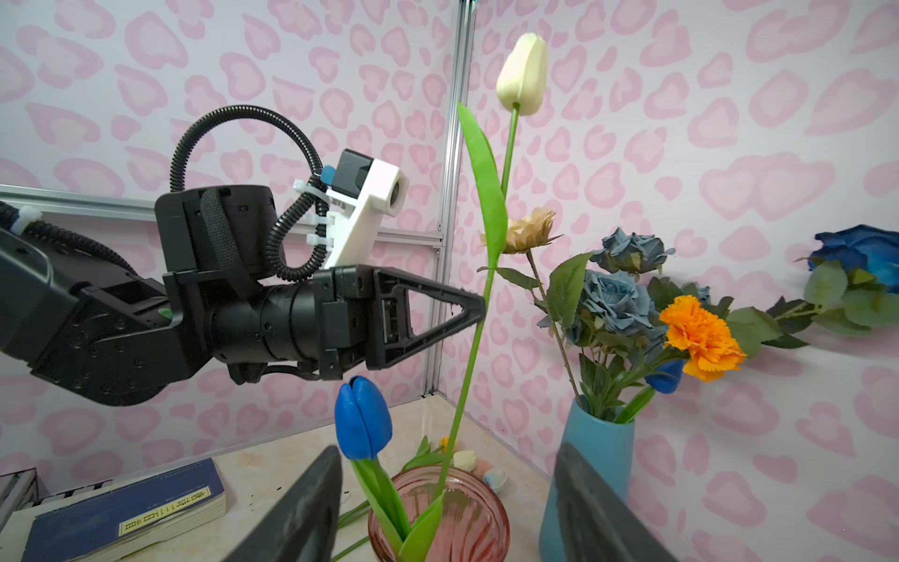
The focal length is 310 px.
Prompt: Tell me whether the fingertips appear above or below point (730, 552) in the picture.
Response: The fingertips appear above point (730, 552) in the picture.

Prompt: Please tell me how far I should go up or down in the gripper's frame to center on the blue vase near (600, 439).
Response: In the gripper's own frame, the vertical correction needed to align with the blue vase near (600, 439) is 231 mm down.

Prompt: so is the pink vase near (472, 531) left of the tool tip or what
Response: no

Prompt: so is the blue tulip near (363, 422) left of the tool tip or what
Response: yes

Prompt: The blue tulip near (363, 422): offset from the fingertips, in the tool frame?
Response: Go 46 mm left, 59 mm down and 64 mm forward.

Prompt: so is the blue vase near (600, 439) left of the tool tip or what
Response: no

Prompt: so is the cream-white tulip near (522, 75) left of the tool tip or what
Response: no

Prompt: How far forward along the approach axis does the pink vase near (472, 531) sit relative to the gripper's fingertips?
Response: Around 71 mm to go.

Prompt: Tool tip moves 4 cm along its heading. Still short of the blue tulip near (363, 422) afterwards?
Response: yes

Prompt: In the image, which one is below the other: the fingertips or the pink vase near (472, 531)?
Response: In the image, the pink vase near (472, 531) is below the fingertips.

